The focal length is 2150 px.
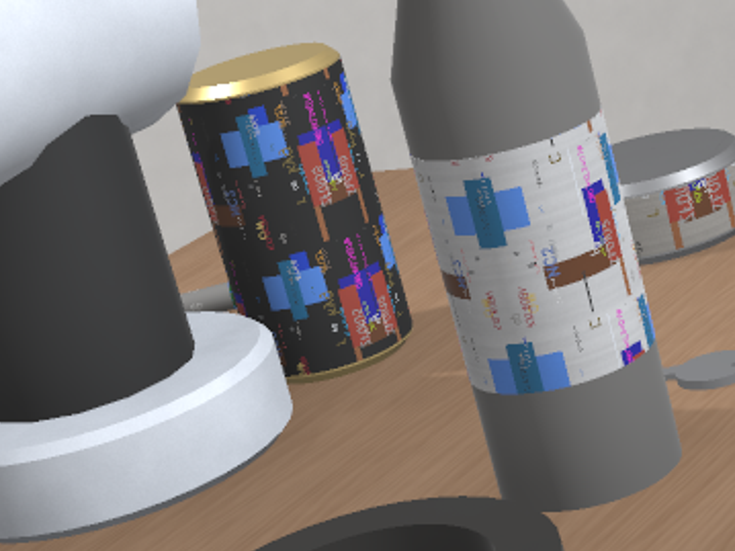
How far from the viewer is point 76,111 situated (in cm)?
74.6

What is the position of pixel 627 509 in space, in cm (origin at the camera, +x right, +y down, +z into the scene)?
(7.9, 7.1, 64.6)

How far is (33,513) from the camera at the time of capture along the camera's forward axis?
29.47 inches

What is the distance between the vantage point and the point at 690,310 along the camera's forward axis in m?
0.808

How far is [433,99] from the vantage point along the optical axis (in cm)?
62.7

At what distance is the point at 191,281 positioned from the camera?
3.424ft

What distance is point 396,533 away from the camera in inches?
24.31

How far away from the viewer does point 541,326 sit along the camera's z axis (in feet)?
2.097

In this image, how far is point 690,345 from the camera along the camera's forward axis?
0.771 metres

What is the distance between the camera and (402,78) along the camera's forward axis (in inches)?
25.02

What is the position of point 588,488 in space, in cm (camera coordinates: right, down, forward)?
(6.7, 6.5, 65.3)
